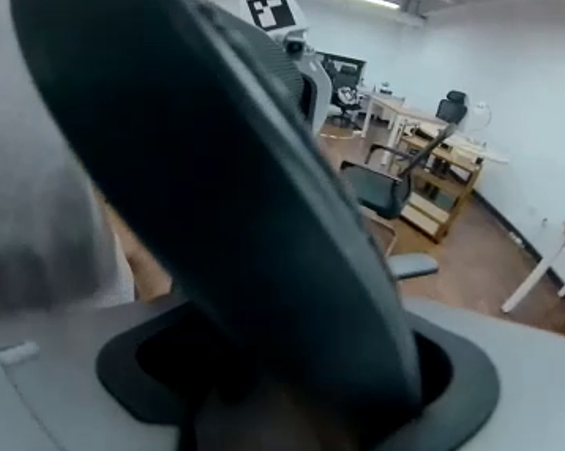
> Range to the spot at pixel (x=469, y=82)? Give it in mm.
2384 mm
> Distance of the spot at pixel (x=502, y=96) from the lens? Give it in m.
1.901 m
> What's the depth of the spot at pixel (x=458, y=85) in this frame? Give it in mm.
2606 mm
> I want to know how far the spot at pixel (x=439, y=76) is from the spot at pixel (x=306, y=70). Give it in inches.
171.0 in
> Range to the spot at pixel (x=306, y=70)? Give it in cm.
26.3 cm
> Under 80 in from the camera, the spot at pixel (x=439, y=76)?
no
